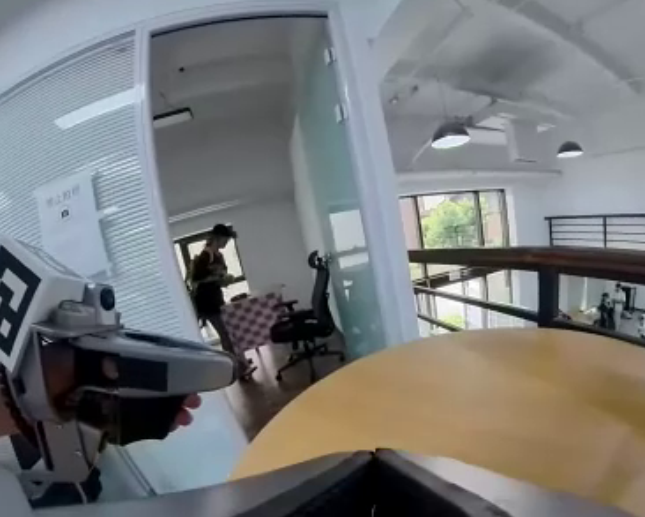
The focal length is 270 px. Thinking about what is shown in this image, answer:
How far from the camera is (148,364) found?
0.506 ft

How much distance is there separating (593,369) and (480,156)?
18.237 feet

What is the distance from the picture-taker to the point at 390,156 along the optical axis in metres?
1.287

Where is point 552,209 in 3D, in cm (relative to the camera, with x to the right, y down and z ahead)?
(525.3, -144.2, 487.2)

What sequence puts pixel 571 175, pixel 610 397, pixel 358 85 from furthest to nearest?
1. pixel 571 175
2. pixel 358 85
3. pixel 610 397

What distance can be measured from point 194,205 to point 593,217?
744.8 centimetres

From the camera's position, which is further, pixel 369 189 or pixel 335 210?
pixel 335 210

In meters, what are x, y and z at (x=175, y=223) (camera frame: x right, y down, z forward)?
(-2.172, -0.567, 3.896)

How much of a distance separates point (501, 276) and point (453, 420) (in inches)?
250.06

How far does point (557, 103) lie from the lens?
3836 mm

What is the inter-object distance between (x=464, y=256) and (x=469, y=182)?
502.4 cm

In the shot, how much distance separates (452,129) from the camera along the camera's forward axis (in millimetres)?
3129

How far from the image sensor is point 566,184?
446.6 cm

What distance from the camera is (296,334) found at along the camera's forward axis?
2480 millimetres

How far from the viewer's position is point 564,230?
461.8 centimetres

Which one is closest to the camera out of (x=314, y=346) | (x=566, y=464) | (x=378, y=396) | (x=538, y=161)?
(x=566, y=464)

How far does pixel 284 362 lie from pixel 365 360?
2.264 m

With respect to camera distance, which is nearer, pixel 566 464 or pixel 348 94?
pixel 566 464

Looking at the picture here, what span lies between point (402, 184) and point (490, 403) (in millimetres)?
4744

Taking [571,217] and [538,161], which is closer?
[538,161]

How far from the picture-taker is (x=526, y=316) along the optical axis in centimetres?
73.7

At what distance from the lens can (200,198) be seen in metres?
3.835

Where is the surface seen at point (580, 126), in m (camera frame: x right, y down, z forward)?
(5.089, -3.146, 3.834)
